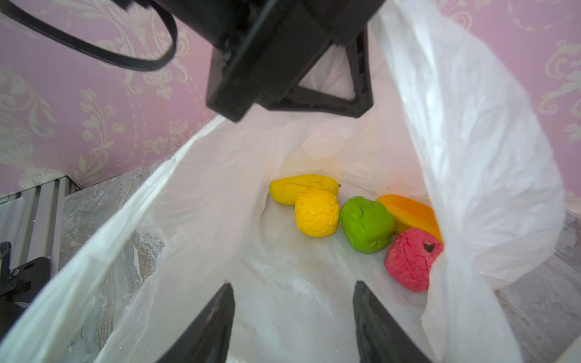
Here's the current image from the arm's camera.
Query: Tell me if the gripper is on the right or left side of the yellow fruit at pixel column 317, row 206 as shown in the photo.
Result: left
Query: Looking at this photo, which direction (right or left) should the gripper shift to avoid the green fruit at pixel column 366, row 220?
Result: left
